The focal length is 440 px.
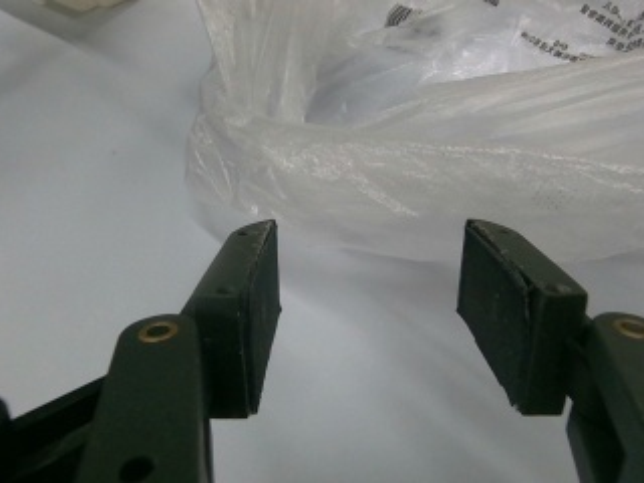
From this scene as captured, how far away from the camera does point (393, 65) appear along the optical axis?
8.36 inches

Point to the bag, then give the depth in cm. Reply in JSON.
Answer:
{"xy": [481, 151], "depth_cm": 11.6}

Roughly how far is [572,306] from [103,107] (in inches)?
10.96

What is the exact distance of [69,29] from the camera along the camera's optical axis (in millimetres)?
333

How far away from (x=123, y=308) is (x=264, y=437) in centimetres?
8.6

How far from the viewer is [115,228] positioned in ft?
0.704

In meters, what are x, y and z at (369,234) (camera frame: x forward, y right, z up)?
(0.141, 0.015, 0.002)

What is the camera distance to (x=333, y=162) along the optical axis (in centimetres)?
12.9

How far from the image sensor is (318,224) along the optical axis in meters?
0.142

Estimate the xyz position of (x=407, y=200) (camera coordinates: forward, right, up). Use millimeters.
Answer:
(122, 24, 12)

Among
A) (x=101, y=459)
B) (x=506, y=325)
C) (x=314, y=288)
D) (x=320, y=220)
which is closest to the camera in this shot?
(x=101, y=459)

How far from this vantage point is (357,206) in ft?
0.447

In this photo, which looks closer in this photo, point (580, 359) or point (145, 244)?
point (580, 359)

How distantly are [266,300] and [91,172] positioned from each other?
0.195 m

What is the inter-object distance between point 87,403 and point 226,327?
22 millimetres

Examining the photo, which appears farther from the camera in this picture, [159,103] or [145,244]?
[159,103]

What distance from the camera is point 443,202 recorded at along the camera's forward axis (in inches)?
4.50

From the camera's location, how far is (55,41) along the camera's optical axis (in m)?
0.329
